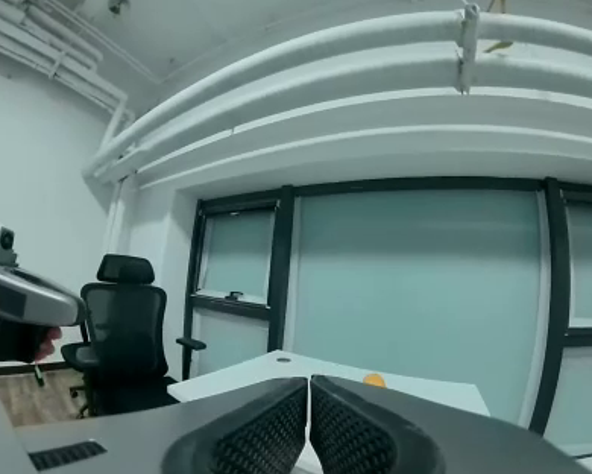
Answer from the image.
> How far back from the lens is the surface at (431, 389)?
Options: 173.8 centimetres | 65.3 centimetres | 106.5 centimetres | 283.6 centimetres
65.3 centimetres
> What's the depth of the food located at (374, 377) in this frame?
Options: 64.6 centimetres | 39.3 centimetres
64.6 centimetres
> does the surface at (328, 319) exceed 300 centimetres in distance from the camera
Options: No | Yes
No
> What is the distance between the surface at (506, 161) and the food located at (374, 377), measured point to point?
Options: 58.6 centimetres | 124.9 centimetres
124.9 centimetres
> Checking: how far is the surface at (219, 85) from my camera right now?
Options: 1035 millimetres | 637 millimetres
1035 millimetres
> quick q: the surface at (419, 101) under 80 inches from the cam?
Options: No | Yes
Yes
